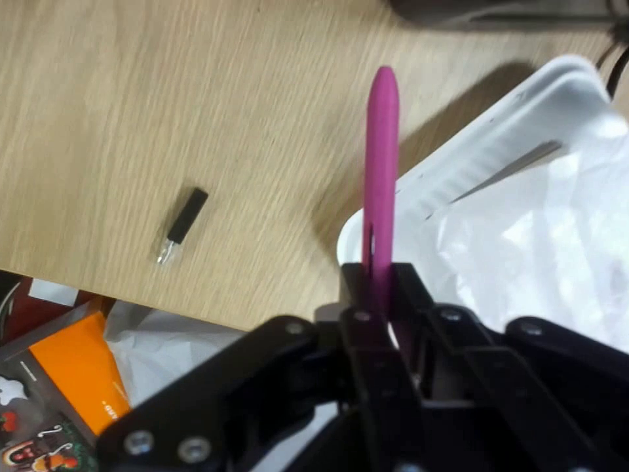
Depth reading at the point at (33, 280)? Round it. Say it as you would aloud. forty-eight centimetres
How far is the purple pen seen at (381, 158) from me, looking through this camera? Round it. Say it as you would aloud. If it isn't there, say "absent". fifteen centimetres
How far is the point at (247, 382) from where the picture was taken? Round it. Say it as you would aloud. ten centimetres
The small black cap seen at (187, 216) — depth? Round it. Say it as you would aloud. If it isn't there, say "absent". thirty-two centimetres
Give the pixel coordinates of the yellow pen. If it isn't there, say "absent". absent
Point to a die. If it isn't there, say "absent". absent
